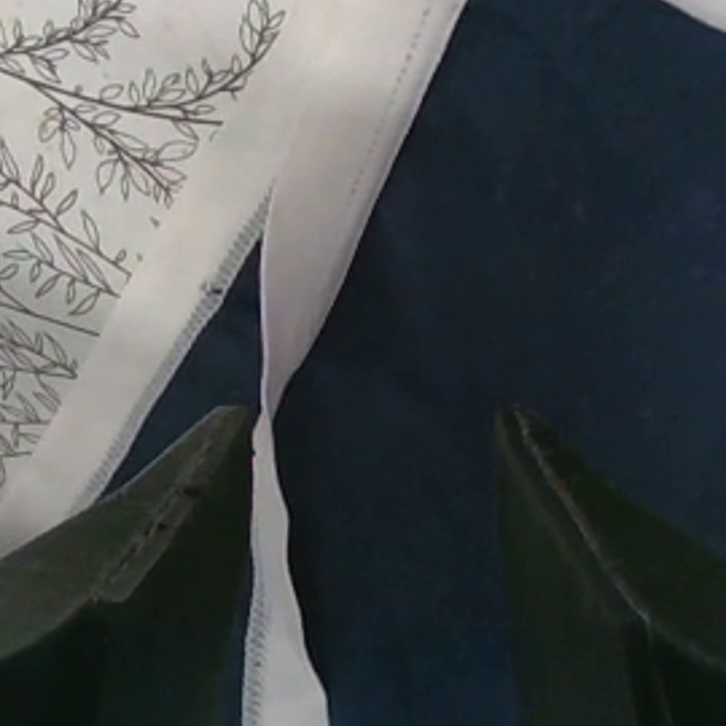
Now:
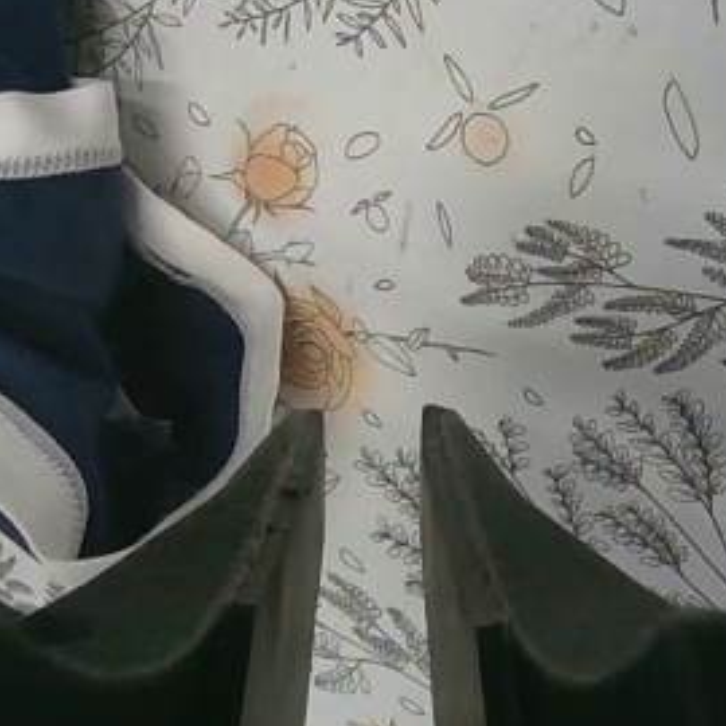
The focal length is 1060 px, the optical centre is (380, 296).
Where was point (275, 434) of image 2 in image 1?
on the gripper
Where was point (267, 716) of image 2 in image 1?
on the gripper
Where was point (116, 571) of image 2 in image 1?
on the gripper
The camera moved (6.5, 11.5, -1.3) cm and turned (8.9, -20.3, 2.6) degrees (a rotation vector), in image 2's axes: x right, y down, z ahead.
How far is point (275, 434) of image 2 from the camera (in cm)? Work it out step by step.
Same point in image 1: it moves with the camera, so can't triangulate
Depth ≈ 13.0 cm
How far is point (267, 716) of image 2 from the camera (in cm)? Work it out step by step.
Same point in image 1: it moves with the camera, so can't triangulate
Depth ≈ 9.7 cm
